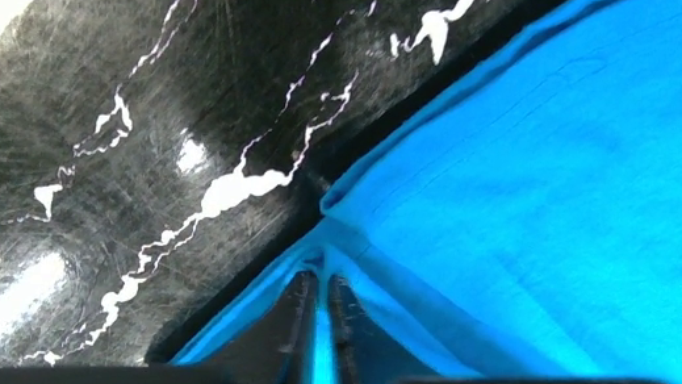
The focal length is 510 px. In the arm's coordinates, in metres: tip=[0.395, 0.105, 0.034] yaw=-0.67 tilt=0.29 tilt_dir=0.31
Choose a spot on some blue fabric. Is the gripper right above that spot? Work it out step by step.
Blue fabric: at (547, 226)
Where the gripper would land: (314, 246)
Error right in the picture ~ 0.080 m
Error up in the picture ~ 0.000 m
Picture right, in the arm's axes = (cos(yaw), sin(yaw)) = (cos(-0.67), sin(-0.67)) = (0.784, -0.621)
Picture up, in the arm's axes = (-sin(yaw), cos(yaw)) = (0.621, 0.784)
Move = error right * picture right + error up * picture up = 0.080 * (0.784, -0.621) + 0.000 * (0.621, 0.784) = (0.063, -0.050) m
New position = tip + move = (0.395, 0.105) + (0.063, -0.050) = (0.458, 0.055) m
Length of the move = sqrt(0.063**2 + (-0.050)**2) = 0.080 m
Lined up (within 0.02 m)? 0.080 >= 0.02, so no
